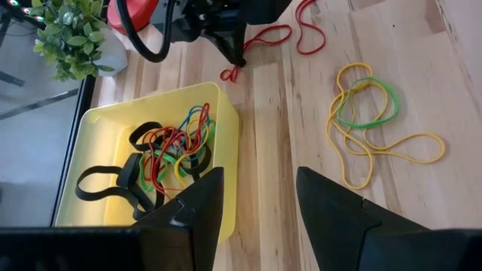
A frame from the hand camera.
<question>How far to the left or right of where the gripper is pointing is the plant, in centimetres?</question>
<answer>left 28.0 cm</answer>
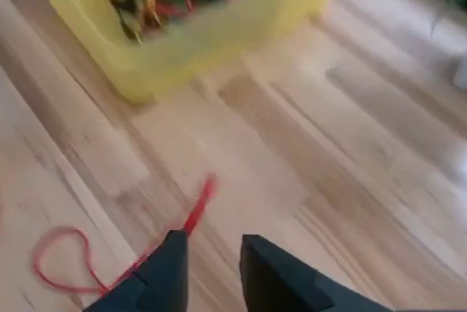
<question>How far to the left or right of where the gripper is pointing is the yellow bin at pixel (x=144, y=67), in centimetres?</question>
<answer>left 4.0 cm</answer>
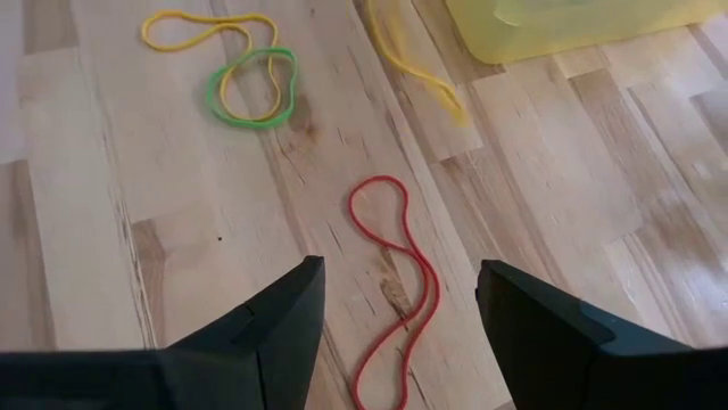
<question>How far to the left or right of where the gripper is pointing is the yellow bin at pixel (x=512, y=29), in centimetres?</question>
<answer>right 7.6 cm</answer>
